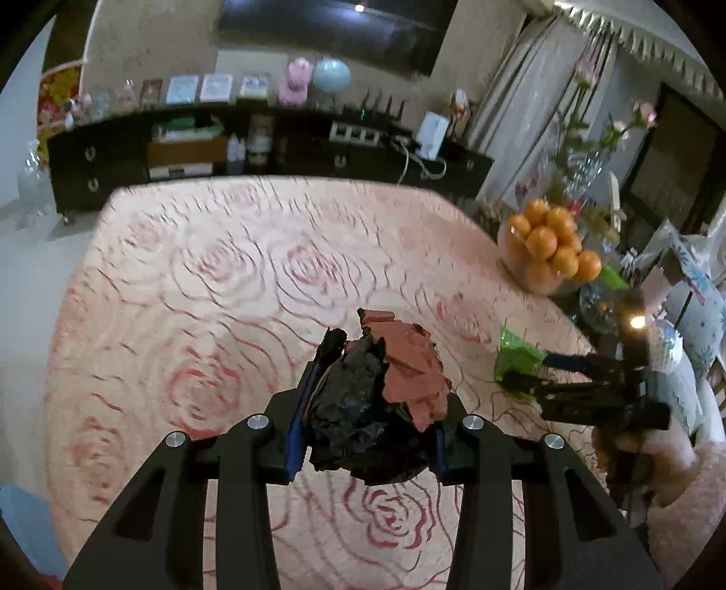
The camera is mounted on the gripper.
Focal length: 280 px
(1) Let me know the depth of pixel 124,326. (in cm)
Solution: 16.6 cm
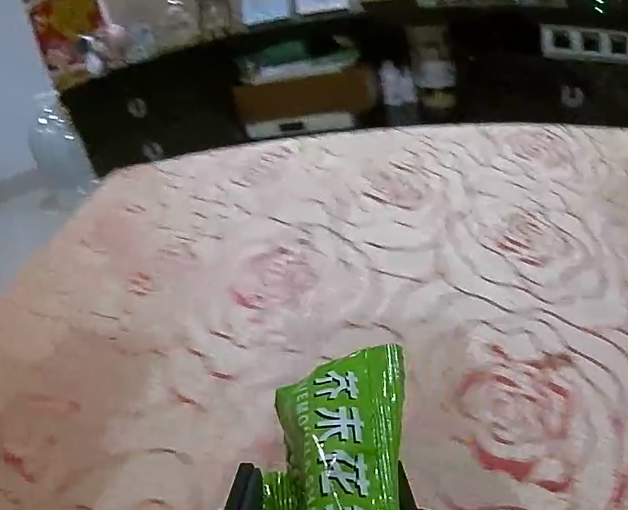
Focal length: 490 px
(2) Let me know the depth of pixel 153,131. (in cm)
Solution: 133.8 cm
